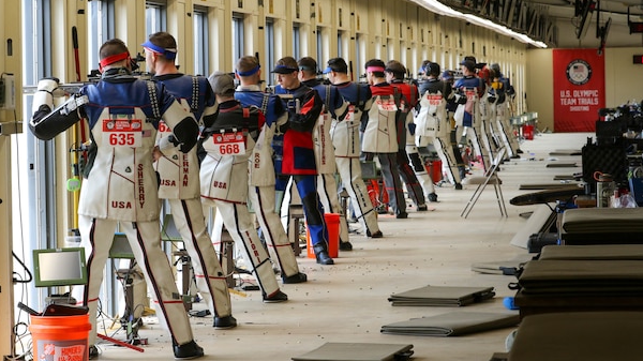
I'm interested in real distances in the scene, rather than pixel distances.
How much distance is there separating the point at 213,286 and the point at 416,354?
6.65ft

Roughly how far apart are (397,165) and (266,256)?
1088 cm

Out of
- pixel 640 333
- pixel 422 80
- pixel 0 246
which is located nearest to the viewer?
pixel 640 333

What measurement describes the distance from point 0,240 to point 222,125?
11.2 feet

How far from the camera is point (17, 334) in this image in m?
12.8

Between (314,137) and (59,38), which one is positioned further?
(314,137)

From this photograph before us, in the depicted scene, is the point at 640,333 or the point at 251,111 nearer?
the point at 640,333

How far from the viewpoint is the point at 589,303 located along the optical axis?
6287 mm

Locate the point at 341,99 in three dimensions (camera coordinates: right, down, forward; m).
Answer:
(0.19, -0.78, 21.26)

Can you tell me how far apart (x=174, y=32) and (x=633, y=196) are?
8130 mm

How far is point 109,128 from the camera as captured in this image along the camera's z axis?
12097 millimetres

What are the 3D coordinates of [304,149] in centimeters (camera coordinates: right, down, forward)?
(-14, -27, 1890)

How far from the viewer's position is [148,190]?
12288mm

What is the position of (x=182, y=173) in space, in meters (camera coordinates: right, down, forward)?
(-0.87, -0.05, 13.89)

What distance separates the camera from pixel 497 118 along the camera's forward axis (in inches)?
1936

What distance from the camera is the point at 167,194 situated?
45.3 ft

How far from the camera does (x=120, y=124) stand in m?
12.1

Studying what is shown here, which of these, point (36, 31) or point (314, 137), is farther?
point (314, 137)

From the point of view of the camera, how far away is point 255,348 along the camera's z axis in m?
13.2

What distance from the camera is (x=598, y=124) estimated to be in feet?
83.5

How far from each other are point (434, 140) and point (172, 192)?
20.8 meters

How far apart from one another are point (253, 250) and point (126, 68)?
12.3 ft

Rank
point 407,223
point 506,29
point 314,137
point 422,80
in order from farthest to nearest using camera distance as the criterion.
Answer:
point 506,29
point 422,80
point 407,223
point 314,137
